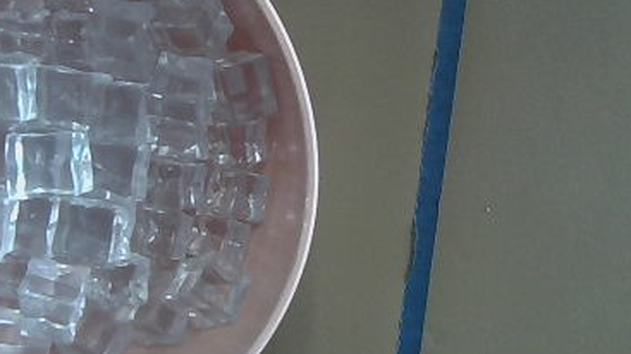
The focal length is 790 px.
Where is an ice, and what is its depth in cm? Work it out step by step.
Position in the image: (49, 155)
Edges: (7, 161), (90, 157)
Size in pixels = sqrt((90 - 7)^2 + (161 - 157)^2) = 83 px
Real size: about 3.2 cm
Depth = focal length * real size / size in pixels = 790 * 3.2 / 83 = 30.5 cm
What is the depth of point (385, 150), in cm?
34.1
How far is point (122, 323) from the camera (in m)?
0.31
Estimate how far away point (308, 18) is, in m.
0.34
